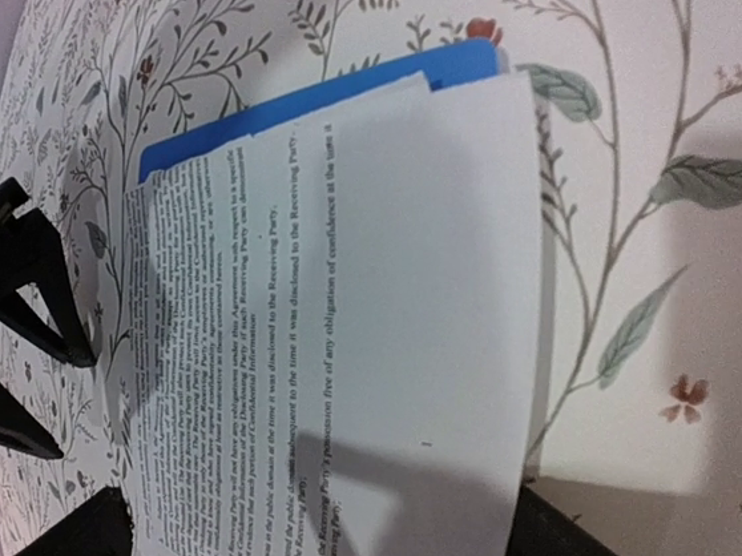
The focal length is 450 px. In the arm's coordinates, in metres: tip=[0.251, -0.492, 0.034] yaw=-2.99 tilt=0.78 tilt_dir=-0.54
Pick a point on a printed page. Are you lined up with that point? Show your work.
Printed page: at (335, 276)
Where the gripper would land if lowered straight down: (373, 484)
Error right in the image ≈ -0.012 m
Error up in the image ≈ 0.055 m
Image right, in the arm's axes = (cos(yaw), sin(yaw)) = (cos(-2.99), sin(-2.99)) = (-0.989, -0.151)
Image up, in the arm's axes = (-sin(yaw), cos(yaw)) = (0.151, -0.989)
Move = error right · image right + error up · image up = -0.012 · (-0.989, -0.151) + 0.055 · (0.151, -0.989) = (0.020, -0.053) m
New position = tip + move = (0.251, -0.492) + (0.020, -0.053) = (0.271, -0.545) m
Length of the move = √(0.020² + (-0.053)²) = 0.057 m
Lined up (within 0.02 m)? 0.057 ≥ 0.02, so no
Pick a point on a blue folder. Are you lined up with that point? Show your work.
Blue folder: at (463, 63)
Where the gripper would land if lowered straight down: (373, 484)
Error right in the image ≈ 0.027 m
Error up in the image ≈ 0.109 m
Image right, in the arm's axes = (cos(yaw), sin(yaw)) = (cos(-2.99), sin(-2.99)) = (-0.989, -0.151)
Image up, in the arm's axes = (-sin(yaw), cos(yaw)) = (0.151, -0.989)
Move = error right · image right + error up · image up = 0.027 · (-0.989, -0.151) + 0.109 · (0.151, -0.989) = (-0.010, -0.112) m
New position = tip + move = (0.251, -0.492) + (-0.010, -0.112) = (0.241, -0.604) m
Length of the move = √((-0.010)² + (-0.112)²) = 0.112 m
Lined up (within 0.02 m)? 0.112 ≥ 0.02, so no
